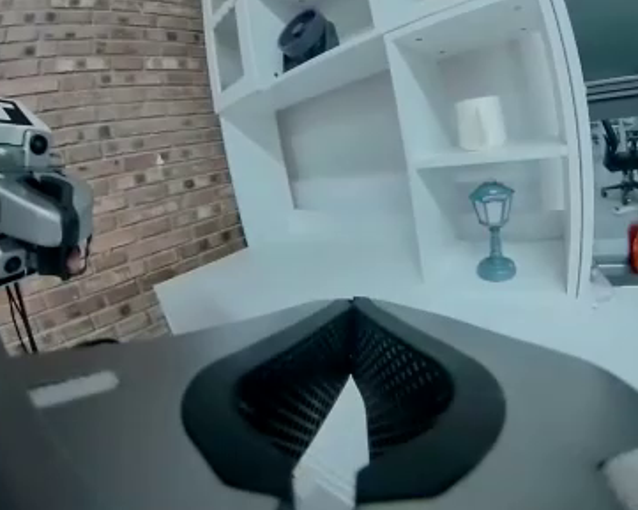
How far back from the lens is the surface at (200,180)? approximately 99.1 centimetres
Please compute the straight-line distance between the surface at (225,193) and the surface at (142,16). approximately 77.5 centimetres
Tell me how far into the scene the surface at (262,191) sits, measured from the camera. approximately 102.9 centimetres
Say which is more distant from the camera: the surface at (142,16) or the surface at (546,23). the surface at (142,16)
